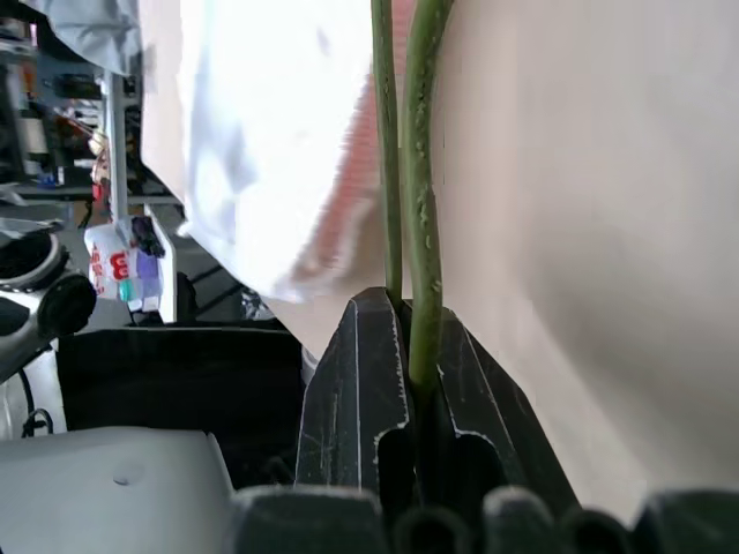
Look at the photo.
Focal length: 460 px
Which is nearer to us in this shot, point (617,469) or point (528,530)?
point (528,530)
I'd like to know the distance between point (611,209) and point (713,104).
approximately 2.5 cm
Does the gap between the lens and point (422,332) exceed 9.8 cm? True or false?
false
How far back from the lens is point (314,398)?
approximately 6.4 cm
